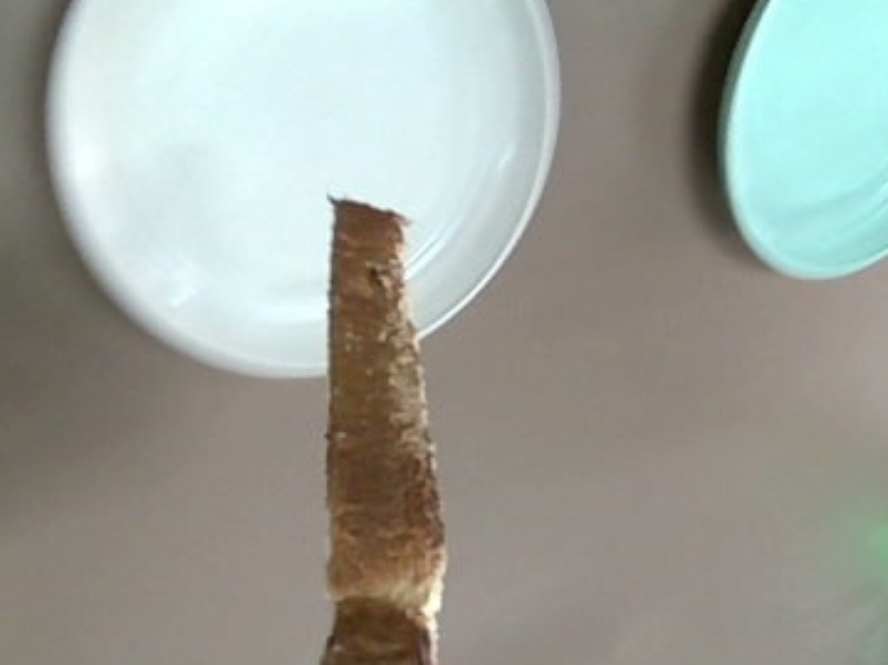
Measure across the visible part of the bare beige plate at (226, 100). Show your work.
Real size ≈ 20.0 cm
Opposite edges: (58, 199), (547, 10)
Apparent size = √((547 - 58)² + (199 - 10)²) = 524 px
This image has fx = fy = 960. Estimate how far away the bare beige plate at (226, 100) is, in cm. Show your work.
Depth = focal length · real size / apparent size = 960 · 20.0 / 524 = 36.6 cm
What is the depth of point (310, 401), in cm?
44.8
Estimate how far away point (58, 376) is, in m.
0.39
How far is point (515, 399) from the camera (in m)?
0.51
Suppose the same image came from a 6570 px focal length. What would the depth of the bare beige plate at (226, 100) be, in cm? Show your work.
Depth = focal length · real size / apparent size = 6570 · 20.0 / 524 = 250.8 cm
